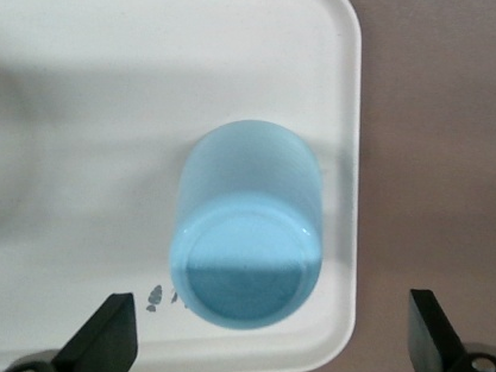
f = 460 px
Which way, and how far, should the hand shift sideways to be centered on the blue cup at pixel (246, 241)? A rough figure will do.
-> 0.01 metres to the left
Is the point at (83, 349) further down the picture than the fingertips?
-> yes
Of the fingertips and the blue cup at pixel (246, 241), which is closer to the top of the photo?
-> the blue cup at pixel (246, 241)
